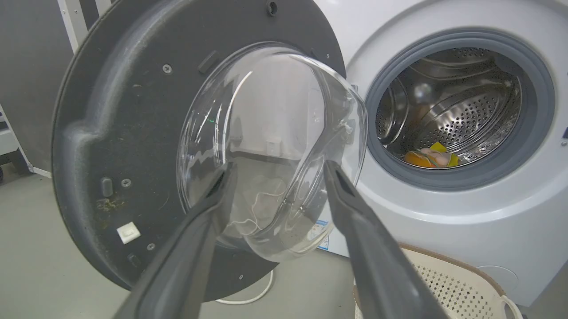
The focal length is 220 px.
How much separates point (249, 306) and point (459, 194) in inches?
23.92

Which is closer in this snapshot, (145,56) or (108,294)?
(145,56)

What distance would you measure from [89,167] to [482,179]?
65.9cm

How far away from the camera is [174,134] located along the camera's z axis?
213mm

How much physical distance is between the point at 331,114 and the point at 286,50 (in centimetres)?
10.3

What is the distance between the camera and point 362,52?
45.5 centimetres

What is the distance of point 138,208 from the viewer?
0.204m

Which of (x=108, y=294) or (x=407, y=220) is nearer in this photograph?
(x=407, y=220)

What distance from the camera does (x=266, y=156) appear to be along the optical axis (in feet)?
0.829

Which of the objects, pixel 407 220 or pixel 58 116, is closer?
pixel 58 116

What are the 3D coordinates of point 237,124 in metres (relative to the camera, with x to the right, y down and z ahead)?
(-0.048, -0.032, 0.228)

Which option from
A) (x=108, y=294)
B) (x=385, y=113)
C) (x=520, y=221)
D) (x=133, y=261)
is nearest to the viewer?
(x=133, y=261)

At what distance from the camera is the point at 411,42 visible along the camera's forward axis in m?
0.420

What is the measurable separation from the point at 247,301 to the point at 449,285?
53.2cm

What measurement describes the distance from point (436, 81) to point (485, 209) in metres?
0.462

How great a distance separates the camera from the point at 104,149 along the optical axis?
6.86 inches

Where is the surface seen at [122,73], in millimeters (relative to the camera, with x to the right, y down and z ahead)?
(-130, -66, 172)

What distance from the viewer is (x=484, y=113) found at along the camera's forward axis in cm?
68.1

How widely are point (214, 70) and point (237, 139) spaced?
0.253 ft

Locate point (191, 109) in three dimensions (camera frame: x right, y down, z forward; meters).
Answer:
(-0.093, -0.046, 0.218)

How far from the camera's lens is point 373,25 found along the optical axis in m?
0.419

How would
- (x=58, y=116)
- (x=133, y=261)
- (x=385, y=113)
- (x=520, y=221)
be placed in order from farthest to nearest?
(x=385, y=113) > (x=520, y=221) > (x=133, y=261) > (x=58, y=116)

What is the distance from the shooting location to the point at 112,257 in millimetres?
197
